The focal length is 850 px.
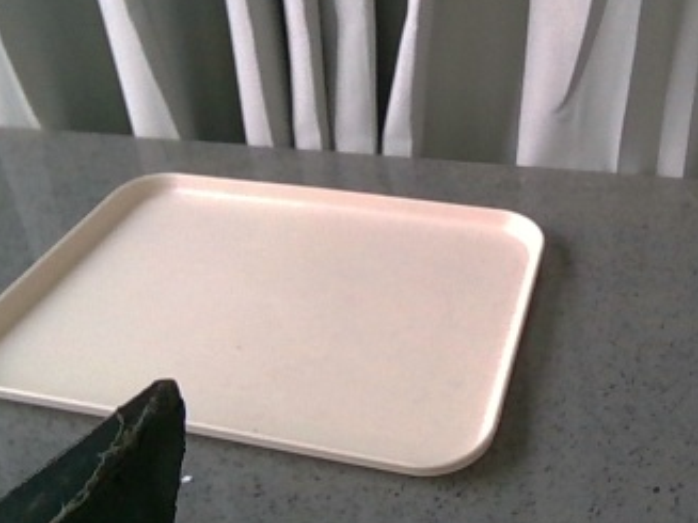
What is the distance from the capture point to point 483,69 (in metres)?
0.626

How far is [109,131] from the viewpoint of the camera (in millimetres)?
774

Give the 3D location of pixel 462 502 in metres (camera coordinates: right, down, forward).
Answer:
(0.052, 0.110, 0.391)

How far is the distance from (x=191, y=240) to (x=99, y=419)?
0.542ft

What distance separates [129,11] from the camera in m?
0.658

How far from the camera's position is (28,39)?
2.378ft

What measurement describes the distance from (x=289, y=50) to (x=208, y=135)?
0.129 meters

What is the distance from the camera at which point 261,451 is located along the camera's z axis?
43.0 cm

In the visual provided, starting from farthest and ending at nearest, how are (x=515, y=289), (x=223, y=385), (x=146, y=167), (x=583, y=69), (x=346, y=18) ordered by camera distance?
(x=146, y=167) > (x=346, y=18) > (x=583, y=69) > (x=515, y=289) > (x=223, y=385)

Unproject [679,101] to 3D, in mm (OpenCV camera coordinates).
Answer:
(234, -113, 572)

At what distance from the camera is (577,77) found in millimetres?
572

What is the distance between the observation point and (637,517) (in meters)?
0.373

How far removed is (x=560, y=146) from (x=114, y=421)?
0.566 metres

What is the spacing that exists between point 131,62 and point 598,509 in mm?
502

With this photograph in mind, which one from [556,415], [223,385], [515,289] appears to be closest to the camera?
[556,415]

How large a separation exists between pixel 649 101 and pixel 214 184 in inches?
12.63

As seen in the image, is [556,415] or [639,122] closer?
[556,415]

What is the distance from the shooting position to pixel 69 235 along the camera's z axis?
0.588m

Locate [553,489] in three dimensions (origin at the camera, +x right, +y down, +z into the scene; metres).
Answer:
(0.095, 0.106, 0.391)

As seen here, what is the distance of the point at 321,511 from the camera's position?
15.62 inches

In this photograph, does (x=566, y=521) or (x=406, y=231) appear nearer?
(x=566, y=521)

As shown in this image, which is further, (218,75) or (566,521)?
(218,75)
